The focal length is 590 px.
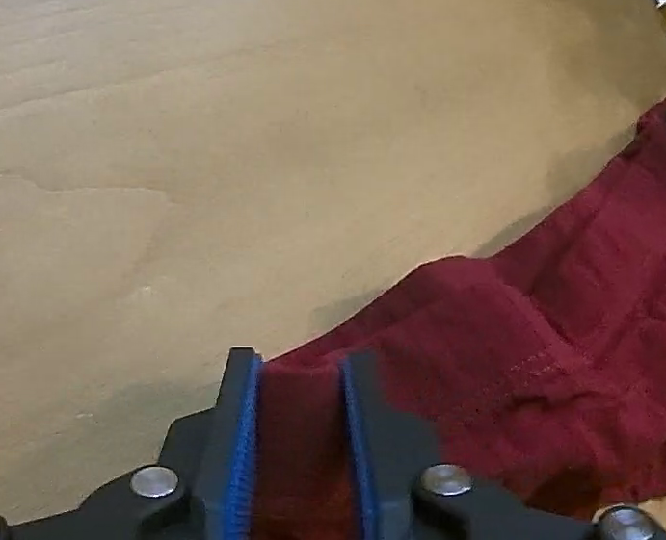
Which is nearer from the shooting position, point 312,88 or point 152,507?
point 152,507

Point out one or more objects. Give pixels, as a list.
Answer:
- dark red garment [546, 367]

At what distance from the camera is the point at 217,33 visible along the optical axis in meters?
0.20

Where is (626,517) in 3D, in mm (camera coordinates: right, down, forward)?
(43, 37, 74)

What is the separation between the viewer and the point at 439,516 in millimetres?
80

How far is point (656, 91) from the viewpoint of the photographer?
1.348 ft

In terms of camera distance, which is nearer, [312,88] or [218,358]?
[218,358]

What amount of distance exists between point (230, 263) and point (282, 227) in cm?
2.4

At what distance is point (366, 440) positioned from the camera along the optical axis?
100 millimetres

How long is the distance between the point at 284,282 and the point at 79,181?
7.2cm

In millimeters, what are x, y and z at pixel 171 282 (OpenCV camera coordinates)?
(-48, 4, 172)

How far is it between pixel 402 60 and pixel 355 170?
2.67 inches

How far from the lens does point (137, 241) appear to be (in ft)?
0.56

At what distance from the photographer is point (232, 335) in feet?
0.59

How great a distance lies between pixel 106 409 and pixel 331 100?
14.0 cm

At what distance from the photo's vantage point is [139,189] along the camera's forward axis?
173 mm

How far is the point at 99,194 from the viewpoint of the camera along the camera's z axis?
0.545ft

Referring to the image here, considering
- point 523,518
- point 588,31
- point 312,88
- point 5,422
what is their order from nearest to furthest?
1. point 523,518
2. point 5,422
3. point 312,88
4. point 588,31
